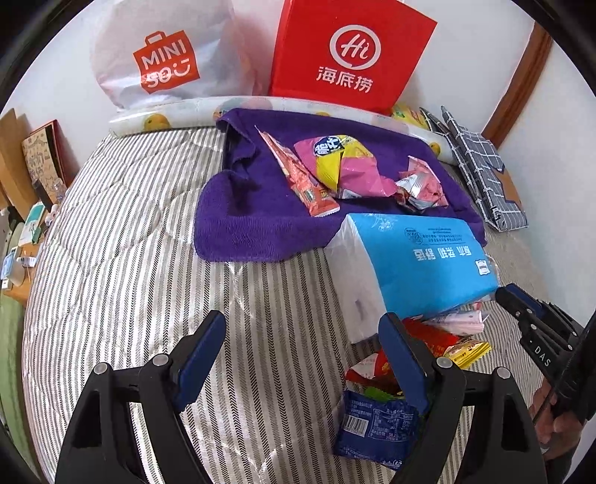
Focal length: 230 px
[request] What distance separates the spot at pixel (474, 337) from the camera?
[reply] ~19.1 centimeters
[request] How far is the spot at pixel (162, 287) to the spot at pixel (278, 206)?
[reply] ~13.0 centimeters
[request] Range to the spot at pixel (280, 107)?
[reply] ~27.7 centimeters
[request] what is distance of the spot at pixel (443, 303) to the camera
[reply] ~13.9 centimeters
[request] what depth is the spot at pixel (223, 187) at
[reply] ~17.2 centimeters
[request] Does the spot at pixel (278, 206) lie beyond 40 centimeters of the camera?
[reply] no
